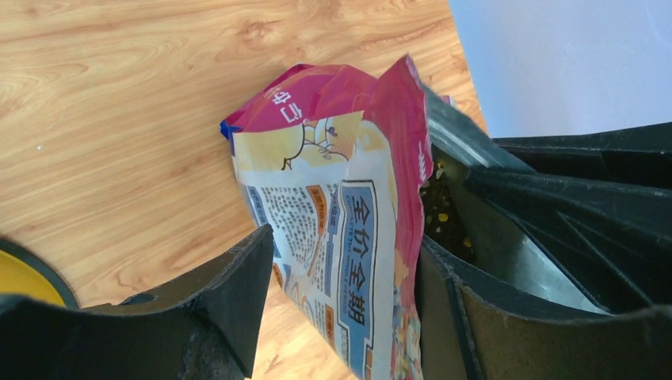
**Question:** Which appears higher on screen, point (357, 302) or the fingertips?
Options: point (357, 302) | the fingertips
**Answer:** the fingertips

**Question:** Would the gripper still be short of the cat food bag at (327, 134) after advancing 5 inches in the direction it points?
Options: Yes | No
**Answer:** No

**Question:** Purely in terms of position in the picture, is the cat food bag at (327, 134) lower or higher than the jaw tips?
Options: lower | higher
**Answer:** higher

